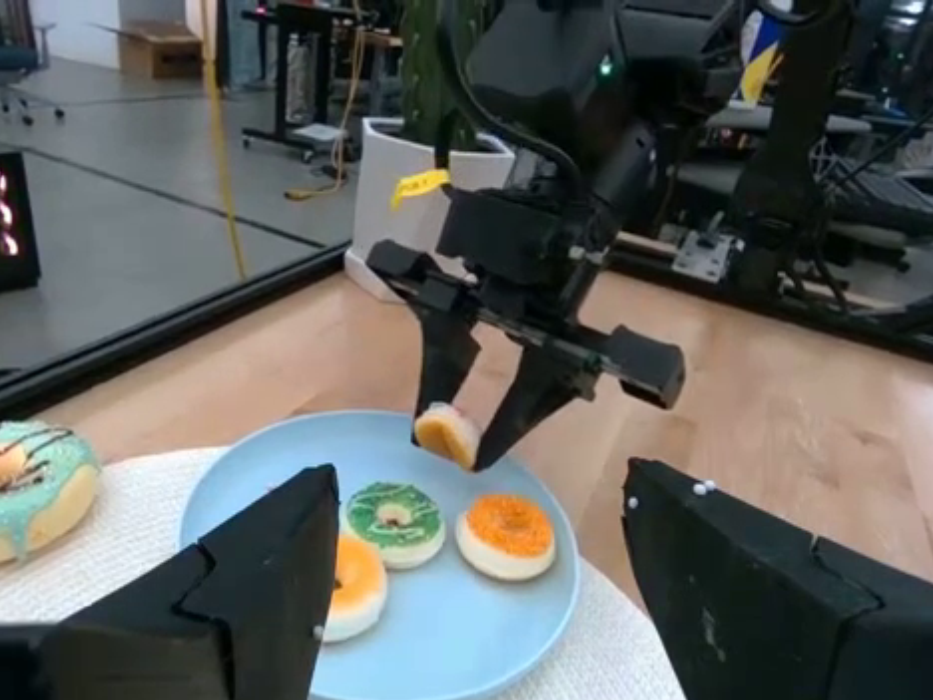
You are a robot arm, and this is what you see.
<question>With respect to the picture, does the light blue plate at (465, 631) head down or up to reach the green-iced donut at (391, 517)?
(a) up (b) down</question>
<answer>(a)</answer>
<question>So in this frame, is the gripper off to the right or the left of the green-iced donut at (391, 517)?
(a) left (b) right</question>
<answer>(b)</answer>
